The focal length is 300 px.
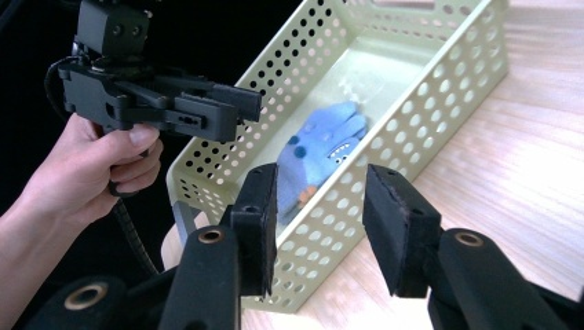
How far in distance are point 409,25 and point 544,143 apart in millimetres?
156

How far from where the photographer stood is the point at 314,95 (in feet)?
1.228

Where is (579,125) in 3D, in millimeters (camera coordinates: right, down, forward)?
(182, -25, 187)

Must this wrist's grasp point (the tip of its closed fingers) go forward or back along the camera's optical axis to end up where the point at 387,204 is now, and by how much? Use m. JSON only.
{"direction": "back", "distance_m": 0.029}

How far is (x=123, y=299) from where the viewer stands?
0.055 meters

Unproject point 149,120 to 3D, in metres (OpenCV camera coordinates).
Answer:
(-0.092, -0.030, 0.193)

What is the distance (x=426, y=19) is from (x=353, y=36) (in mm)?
124

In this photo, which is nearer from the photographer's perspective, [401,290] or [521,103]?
[401,290]

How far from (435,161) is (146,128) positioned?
0.224m

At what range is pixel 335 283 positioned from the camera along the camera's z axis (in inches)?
9.53

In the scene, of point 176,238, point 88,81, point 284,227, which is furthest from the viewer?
point 176,238

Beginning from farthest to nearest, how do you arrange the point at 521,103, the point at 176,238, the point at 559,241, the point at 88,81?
1. the point at 176,238
2. the point at 521,103
3. the point at 88,81
4. the point at 559,241

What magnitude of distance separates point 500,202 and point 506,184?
0.013 metres

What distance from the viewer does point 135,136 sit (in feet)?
0.724

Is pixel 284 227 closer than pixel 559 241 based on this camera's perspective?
No

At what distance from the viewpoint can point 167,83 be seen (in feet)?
0.789

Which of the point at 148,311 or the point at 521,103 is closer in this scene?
the point at 148,311

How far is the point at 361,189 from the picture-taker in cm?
20.8

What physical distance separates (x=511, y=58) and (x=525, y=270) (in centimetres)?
16.5

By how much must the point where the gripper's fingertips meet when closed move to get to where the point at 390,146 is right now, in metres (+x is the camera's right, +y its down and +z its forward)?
(0.058, -0.021, 0.088)

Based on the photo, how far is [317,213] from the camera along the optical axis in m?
0.198

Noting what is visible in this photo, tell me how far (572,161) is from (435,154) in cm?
8.0

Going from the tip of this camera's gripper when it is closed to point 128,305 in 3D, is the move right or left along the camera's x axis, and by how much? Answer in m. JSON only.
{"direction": "left", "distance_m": 0.040}

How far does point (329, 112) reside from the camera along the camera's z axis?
0.316 m

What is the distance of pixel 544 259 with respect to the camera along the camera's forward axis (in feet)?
0.553

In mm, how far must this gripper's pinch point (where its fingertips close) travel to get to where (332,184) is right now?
73

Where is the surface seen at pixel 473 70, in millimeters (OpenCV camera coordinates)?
(127, -66, 206)
